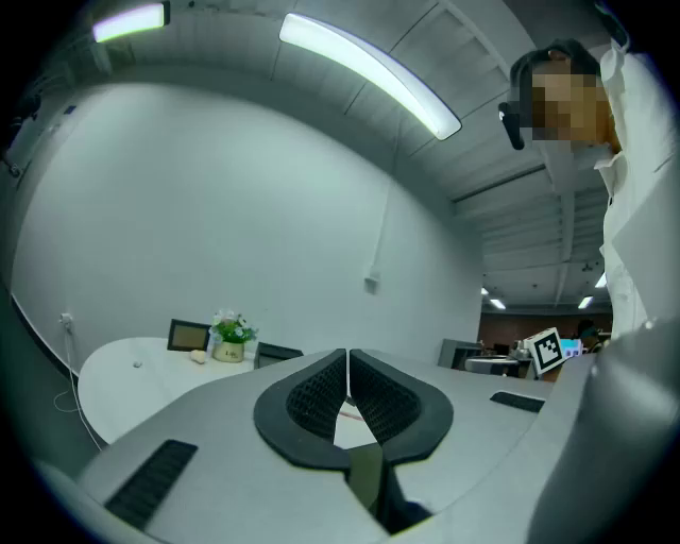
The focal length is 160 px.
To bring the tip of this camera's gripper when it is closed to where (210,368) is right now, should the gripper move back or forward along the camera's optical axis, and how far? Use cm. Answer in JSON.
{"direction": "forward", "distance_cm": 28.5}

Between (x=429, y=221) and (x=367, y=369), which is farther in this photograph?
(x=429, y=221)

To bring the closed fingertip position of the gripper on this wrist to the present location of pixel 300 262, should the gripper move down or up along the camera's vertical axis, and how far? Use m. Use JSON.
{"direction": "up", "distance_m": 0.096}

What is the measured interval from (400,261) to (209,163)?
4.453 ft

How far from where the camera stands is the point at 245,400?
4.8 centimetres

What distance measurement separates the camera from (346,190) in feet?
3.252

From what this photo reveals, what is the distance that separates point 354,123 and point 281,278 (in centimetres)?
140.8

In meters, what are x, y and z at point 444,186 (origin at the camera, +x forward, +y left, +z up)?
(1.517, -1.132, 0.956)

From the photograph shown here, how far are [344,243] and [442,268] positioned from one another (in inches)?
41.49

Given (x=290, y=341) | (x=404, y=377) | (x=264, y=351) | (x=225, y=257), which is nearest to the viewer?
(x=404, y=377)

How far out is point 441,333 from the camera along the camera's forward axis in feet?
4.391

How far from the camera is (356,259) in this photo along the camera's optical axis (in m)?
0.976

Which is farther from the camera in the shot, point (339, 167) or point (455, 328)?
point (455, 328)

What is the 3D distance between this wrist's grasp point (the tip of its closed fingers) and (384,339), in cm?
103.4

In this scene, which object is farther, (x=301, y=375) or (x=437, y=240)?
(x=437, y=240)

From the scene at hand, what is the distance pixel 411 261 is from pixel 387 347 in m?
0.670

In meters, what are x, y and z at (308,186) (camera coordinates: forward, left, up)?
(0.874, 0.209, 0.501)

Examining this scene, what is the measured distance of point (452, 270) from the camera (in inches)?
58.83

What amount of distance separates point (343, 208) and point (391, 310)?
0.749m

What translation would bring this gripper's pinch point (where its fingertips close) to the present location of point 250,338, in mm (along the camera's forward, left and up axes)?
(446, 378, -213)

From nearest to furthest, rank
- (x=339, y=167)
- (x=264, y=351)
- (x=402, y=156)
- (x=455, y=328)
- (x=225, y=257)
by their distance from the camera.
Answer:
(x=264, y=351) < (x=225, y=257) < (x=339, y=167) < (x=402, y=156) < (x=455, y=328)

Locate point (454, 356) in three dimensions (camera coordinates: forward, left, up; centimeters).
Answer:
(121.3, -101.6, -79.0)

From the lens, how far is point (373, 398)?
77 millimetres

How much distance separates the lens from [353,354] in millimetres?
98

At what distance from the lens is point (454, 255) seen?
154.4 centimetres

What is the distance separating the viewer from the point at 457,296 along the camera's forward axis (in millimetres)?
1518

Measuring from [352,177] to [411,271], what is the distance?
81.8 cm
